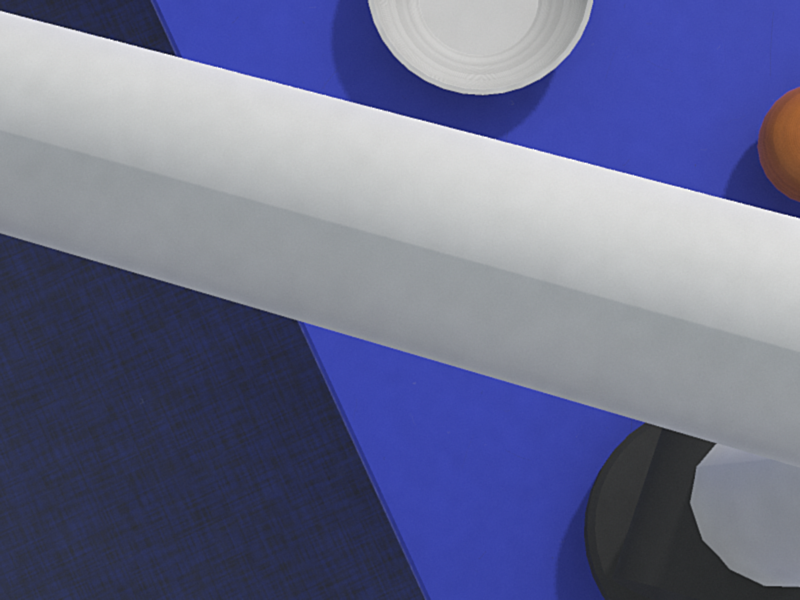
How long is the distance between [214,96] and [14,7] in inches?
65.61

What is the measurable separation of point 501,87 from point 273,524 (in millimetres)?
1010

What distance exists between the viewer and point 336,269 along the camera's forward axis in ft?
3.354

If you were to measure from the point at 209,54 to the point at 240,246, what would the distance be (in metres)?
0.686

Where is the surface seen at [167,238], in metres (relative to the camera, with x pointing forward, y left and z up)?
(1.052, 0.082, 0.022)

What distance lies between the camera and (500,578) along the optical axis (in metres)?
1.667

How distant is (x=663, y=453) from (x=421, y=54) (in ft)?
1.095

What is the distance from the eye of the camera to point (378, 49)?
1711 millimetres

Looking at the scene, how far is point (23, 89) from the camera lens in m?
1.071

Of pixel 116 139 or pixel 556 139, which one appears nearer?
pixel 116 139

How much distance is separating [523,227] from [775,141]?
0.680 m

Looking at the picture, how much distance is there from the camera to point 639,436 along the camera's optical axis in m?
1.644

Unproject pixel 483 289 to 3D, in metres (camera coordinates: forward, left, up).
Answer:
(1.000, -0.028, 0.004)

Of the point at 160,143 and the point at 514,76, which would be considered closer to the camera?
the point at 160,143

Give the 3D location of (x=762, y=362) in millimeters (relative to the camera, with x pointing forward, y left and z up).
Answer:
(961, -117, -20)

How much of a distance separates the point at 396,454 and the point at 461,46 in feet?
0.777

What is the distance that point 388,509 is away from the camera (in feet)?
5.488

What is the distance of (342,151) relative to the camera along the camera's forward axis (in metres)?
1.028

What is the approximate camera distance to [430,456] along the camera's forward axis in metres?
1.677

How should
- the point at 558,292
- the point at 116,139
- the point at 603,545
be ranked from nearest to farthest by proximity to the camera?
the point at 558,292, the point at 116,139, the point at 603,545

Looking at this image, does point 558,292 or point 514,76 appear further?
point 514,76

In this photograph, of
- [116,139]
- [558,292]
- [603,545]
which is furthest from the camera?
[603,545]

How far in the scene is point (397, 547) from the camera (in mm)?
2616
